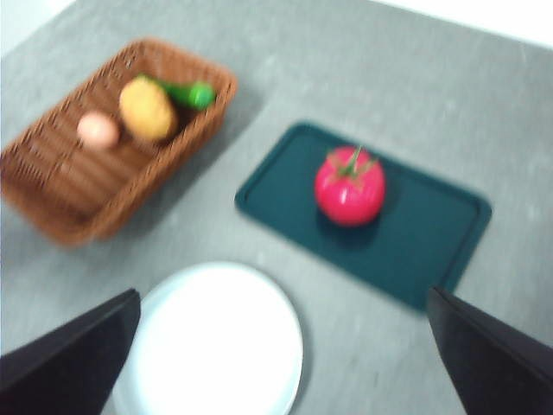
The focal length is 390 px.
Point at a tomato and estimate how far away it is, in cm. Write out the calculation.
Pixel: (349, 186)
Edges: (349, 146), (349, 226)
Size in the image = 226 − 146 = 80 px
Real size ≈ 8.8 cm
Depth = focal length × real size ÷ size in the image = 390 × 8.8 ÷ 80 = 42.9 cm
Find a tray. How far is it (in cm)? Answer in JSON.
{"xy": [423, 234], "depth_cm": 43.4}
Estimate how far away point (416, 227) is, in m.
0.44
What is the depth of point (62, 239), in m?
0.41
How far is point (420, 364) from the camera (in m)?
0.38
